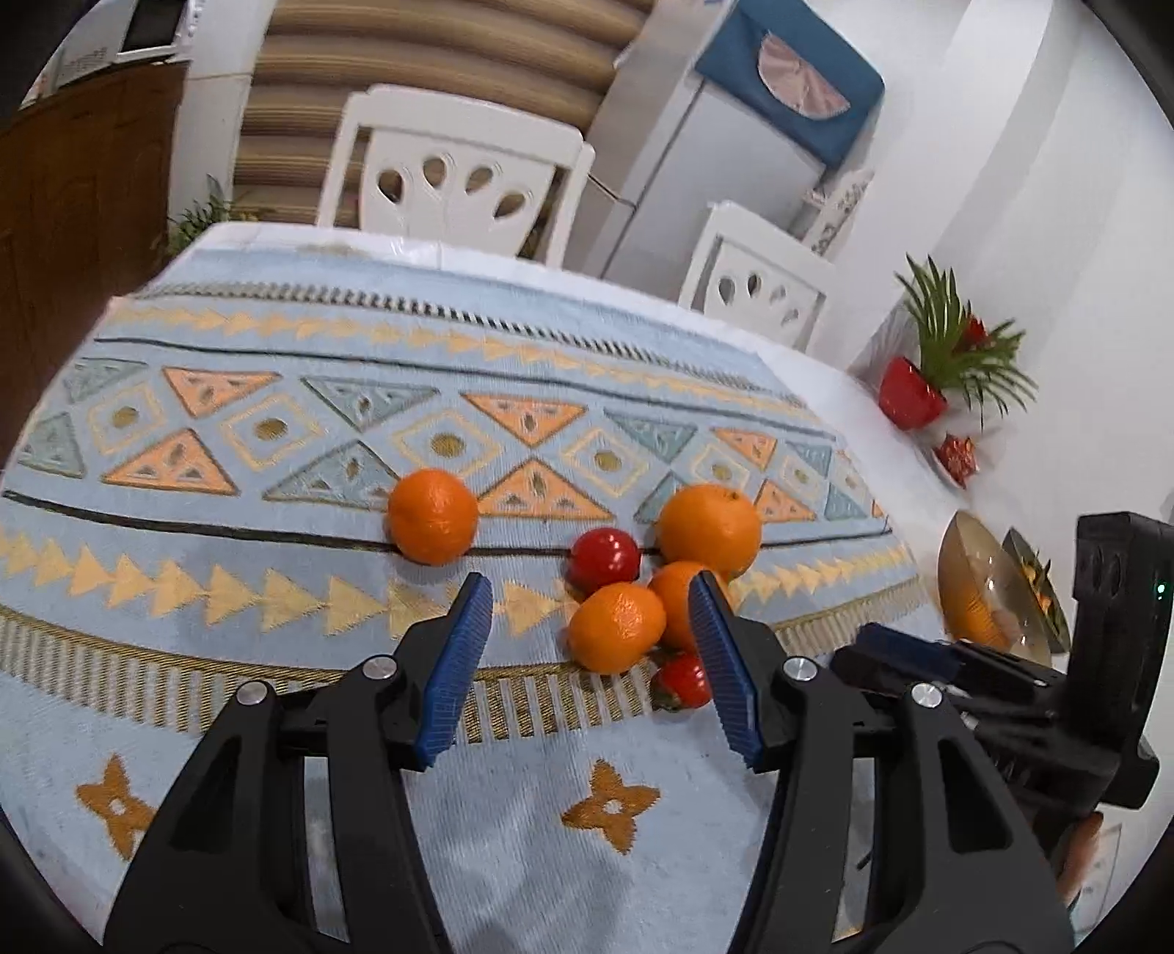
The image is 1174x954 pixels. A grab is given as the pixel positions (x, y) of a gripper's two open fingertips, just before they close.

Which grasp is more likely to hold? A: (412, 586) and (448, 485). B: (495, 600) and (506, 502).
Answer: A

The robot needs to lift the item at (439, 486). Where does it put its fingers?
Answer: [[423, 615], [435, 463]]

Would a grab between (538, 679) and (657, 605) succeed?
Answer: Yes

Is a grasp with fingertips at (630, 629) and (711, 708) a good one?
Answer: No

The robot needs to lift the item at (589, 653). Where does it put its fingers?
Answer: [[562, 591], [643, 685]]

